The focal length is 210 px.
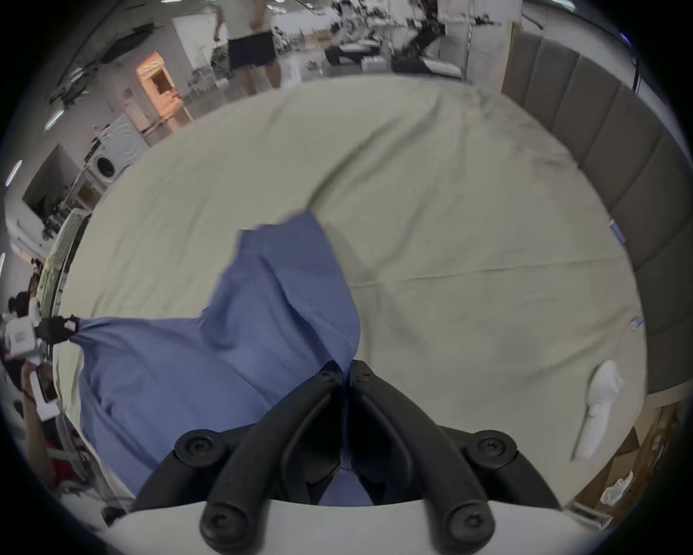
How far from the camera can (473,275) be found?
0.18m

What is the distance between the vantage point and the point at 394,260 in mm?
198

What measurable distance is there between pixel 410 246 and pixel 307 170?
0.584ft

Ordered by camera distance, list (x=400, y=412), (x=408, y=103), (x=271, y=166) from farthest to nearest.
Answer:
(x=408, y=103), (x=271, y=166), (x=400, y=412)

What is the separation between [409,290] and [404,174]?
0.520 ft

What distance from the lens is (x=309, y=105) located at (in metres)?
0.38

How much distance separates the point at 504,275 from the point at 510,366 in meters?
0.10

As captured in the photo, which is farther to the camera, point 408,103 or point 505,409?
point 408,103

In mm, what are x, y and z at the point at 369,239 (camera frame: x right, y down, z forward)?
(24, -39, 208)

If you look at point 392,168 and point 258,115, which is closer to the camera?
point 392,168

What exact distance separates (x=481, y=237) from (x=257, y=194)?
28.7 centimetres

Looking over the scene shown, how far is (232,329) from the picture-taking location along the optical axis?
0.17m

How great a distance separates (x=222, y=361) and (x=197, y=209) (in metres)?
0.24

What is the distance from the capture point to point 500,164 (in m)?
0.25

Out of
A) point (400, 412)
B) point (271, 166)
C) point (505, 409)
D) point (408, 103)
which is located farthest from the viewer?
point (408, 103)

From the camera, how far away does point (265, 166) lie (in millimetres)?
279

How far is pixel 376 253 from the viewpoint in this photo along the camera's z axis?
20.2cm

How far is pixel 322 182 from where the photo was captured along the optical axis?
24.6 centimetres

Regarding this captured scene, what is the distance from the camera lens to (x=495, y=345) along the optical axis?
0.16 m

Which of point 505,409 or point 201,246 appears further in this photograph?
point 201,246

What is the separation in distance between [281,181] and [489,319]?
0.30m

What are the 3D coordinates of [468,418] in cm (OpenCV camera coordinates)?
(10.8, 12.5, 13.5)

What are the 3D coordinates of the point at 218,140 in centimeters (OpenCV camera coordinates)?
(-30.7, -32.9, 36.2)
